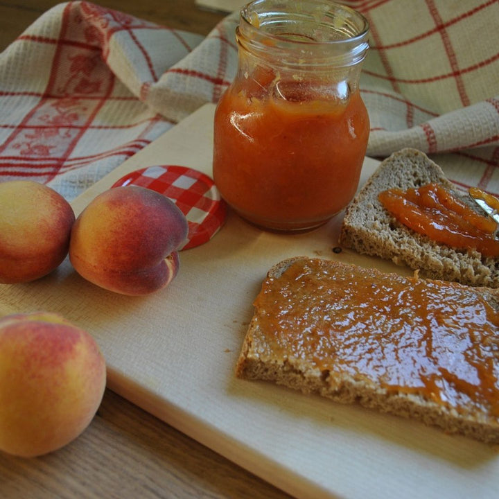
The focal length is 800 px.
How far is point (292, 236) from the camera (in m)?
0.449
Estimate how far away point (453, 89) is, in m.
0.589
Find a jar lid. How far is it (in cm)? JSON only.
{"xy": [185, 198], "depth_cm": 45.9}
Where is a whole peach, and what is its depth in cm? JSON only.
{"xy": [127, 240], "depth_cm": 37.2}
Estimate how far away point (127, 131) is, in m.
0.563
